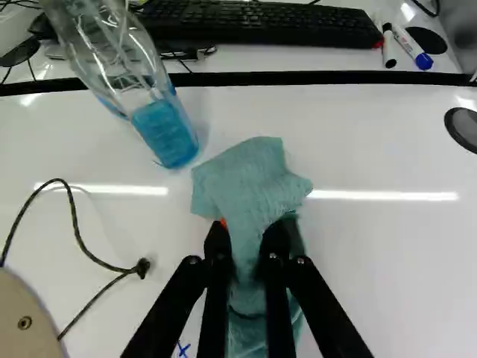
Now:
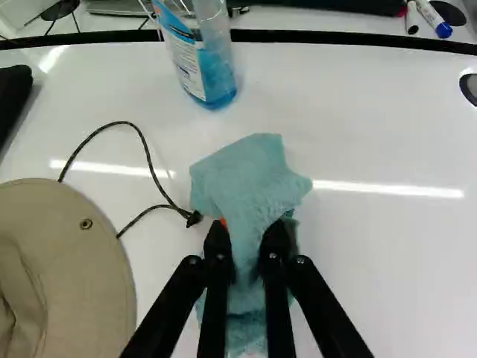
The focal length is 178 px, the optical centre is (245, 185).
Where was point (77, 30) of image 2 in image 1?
[33, 78]
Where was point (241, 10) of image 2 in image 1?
[207, 52]
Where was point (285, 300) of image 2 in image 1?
on the gripper
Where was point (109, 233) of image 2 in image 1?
[51, 332]
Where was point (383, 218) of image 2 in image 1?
[370, 300]
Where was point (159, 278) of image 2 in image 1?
out of view
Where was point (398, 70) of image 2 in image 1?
[377, 110]
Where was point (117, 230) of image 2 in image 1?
[59, 330]
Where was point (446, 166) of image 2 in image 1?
[437, 225]
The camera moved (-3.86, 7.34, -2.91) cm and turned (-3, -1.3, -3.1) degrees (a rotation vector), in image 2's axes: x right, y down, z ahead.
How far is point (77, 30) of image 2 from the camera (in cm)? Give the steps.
Same point in image 1: (33, 78)
Lens distortion: too large to triangulate
Depth by eye: about 33.2 cm
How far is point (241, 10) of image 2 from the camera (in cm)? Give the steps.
Same point in image 1: (207, 52)
Lens distortion: small
Corrected for the turn = (207, 52) rotated by (3, 1.3, 3.1) degrees = (217, 36)
Disparity in y = 36 - 10 = 26 px
Pixels from centre = 36 - 185 = -149 px
Depth = (focal length * move down - pixels from centre * move ahead) / disparity = (178 * 7.34 - (-149) * (-2.91)) / 26 = (1306.52 - 433.59) / 26 = 872.93 / 26 = 33.6 cm
